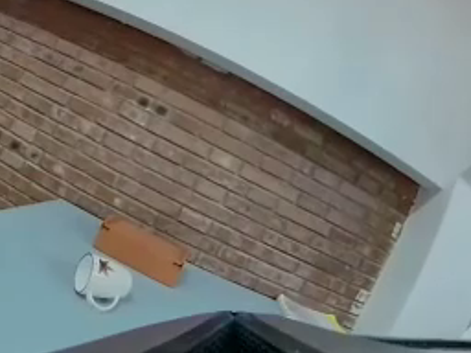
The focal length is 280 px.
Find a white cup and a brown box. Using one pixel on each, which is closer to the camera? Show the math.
White cup: at (100, 276), depth ~ 45.8 cm
Brown box: at (140, 250), depth ~ 68.4 cm
Depths: 45.8 < 68.4
Answer: white cup
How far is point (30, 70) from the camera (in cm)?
88.6
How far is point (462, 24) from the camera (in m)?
0.888
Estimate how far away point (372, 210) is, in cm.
101.0
